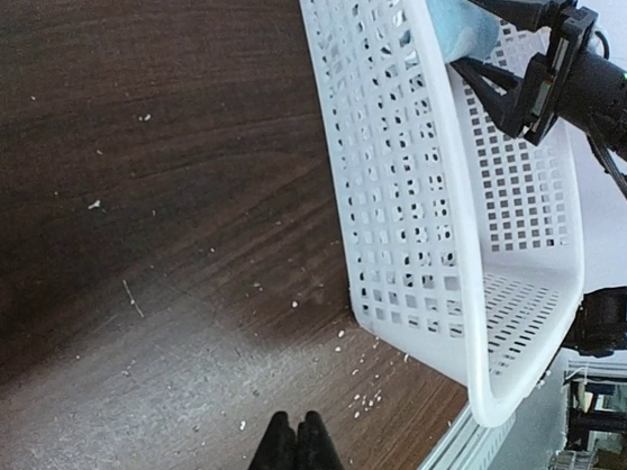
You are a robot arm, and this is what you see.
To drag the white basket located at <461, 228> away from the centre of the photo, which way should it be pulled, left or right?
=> right
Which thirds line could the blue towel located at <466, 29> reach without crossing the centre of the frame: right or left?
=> right
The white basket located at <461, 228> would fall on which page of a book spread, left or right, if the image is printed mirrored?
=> left
